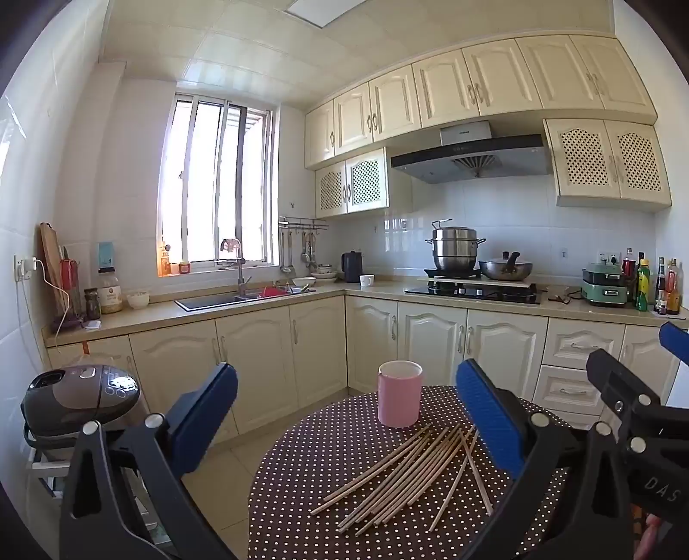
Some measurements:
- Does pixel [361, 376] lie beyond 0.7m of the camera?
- Yes
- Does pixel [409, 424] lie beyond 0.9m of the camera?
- No
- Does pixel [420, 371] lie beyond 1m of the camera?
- No
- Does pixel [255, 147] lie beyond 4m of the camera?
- No
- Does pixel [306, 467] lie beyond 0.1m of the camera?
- Yes
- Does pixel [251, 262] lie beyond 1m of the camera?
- Yes
